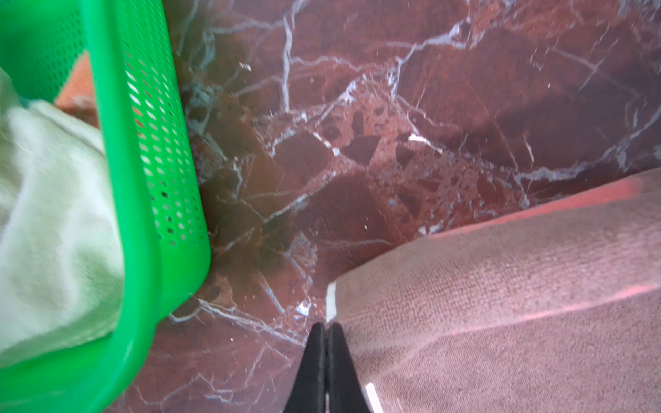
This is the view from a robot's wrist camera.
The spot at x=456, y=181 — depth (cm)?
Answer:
around 17.5 cm
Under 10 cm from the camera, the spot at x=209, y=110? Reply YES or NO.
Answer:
NO
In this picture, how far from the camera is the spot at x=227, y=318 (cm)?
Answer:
around 19.3 cm
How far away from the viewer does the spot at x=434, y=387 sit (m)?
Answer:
around 0.159 m
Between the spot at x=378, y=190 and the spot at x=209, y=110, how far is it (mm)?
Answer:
around 166 mm
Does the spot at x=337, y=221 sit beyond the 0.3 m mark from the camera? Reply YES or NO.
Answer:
NO
